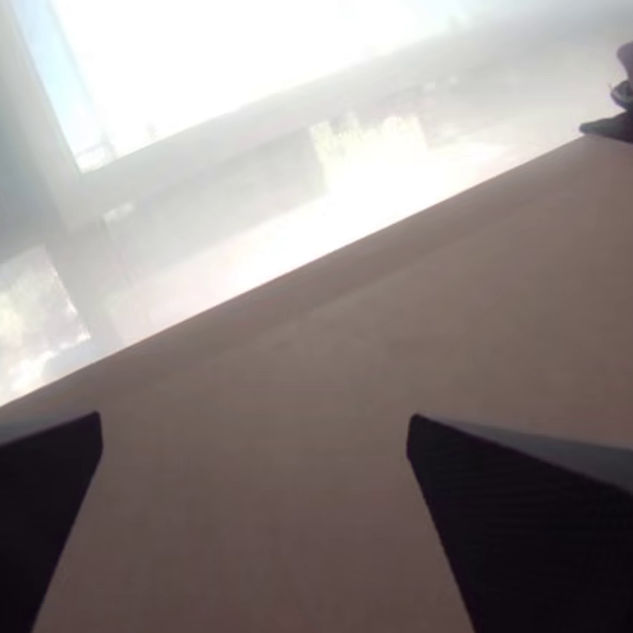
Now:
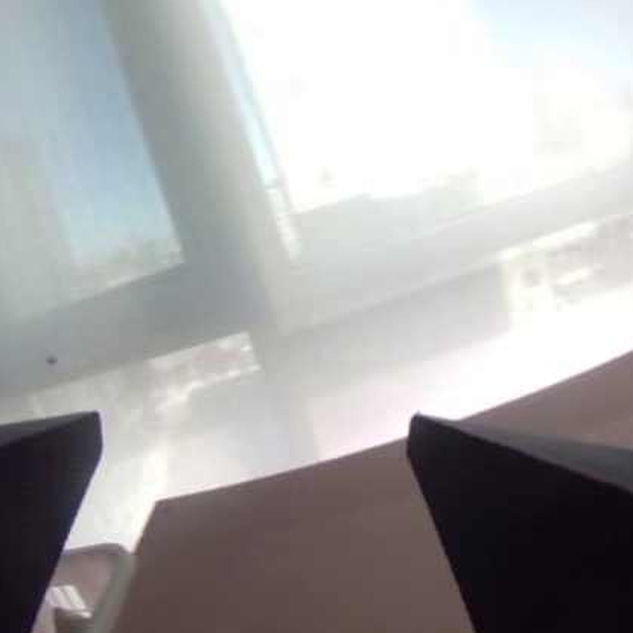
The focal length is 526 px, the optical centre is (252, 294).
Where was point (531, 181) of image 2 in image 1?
[312, 50]
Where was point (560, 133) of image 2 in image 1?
[340, 3]
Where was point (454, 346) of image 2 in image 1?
[250, 220]
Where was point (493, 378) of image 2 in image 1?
[298, 249]
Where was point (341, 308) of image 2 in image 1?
[127, 195]
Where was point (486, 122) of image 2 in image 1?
out of view
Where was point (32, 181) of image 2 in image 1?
out of view
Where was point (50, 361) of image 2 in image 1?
out of view
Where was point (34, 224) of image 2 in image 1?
out of view
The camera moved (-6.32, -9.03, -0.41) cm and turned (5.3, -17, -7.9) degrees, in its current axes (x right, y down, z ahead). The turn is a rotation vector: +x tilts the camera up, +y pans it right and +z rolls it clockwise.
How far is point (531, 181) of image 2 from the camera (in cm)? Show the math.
Match in image 1: (312, 50)
Lens distortion: too large to triangulate
Estimated depth ≈ 62.2 cm
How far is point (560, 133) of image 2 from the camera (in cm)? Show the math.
Match in image 1: (340, 3)
Lens distortion: too large to triangulate
Estimated depth ≈ 60.4 cm
